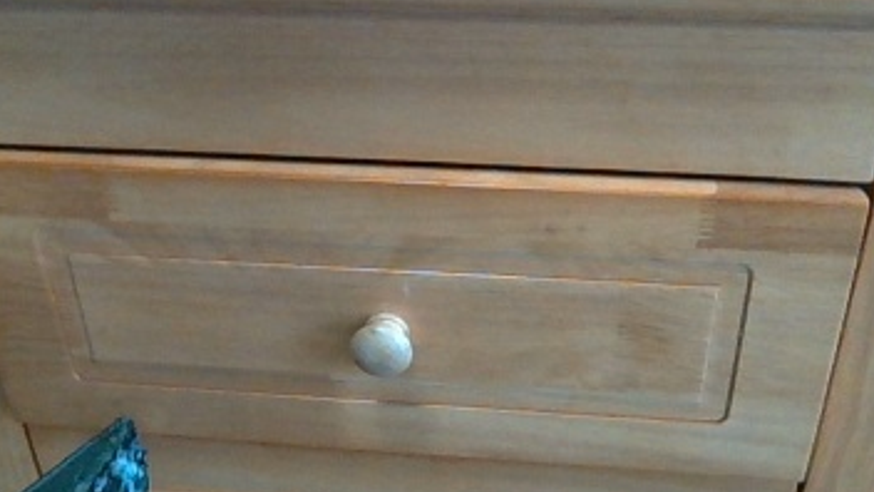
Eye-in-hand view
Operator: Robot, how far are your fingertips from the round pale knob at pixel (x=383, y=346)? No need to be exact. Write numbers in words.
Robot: Thirty-one centimetres.
